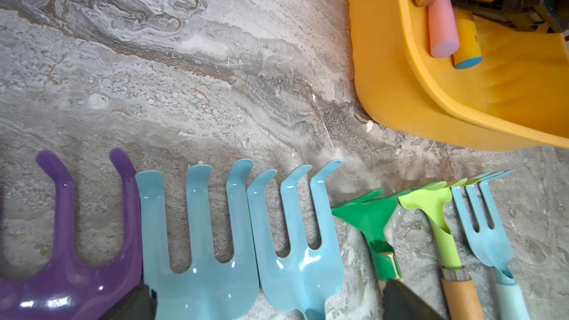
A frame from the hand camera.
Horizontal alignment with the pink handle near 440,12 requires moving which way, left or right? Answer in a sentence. With respect to the fingers, the pink handle near 440,12 is located on the right.
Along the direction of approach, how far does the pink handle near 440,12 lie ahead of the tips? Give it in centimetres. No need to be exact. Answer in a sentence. Looking down the gripper's axis, the fingertips are behind the pink handle near 440,12 by 24 centimeters.
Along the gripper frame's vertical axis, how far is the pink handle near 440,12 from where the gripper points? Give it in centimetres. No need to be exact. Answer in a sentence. Looking through the wrist camera, the vertical separation between the gripper's forward line and the pink handle near 440,12 is 10 centimeters up.
